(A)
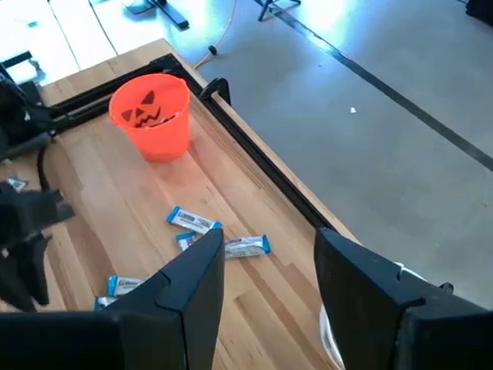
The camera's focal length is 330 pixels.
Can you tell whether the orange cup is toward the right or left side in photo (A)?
left
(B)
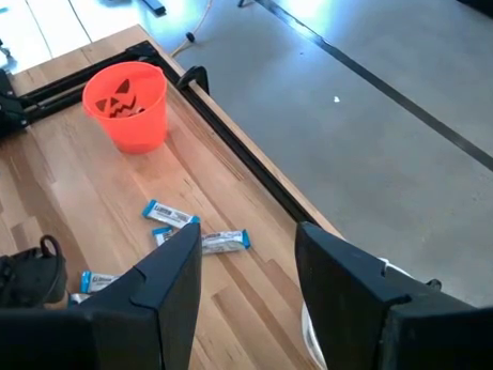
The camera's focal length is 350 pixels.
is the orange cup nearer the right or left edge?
left
